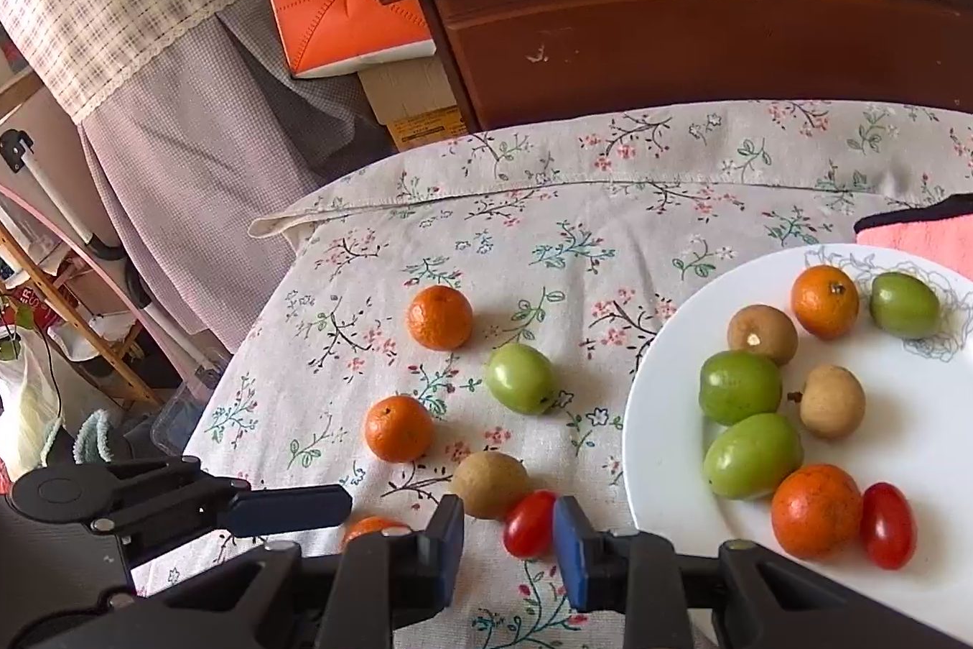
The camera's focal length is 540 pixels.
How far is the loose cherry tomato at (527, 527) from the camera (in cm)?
20.1
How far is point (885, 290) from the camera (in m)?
0.181
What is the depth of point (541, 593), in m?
0.182
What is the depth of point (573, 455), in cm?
21.4
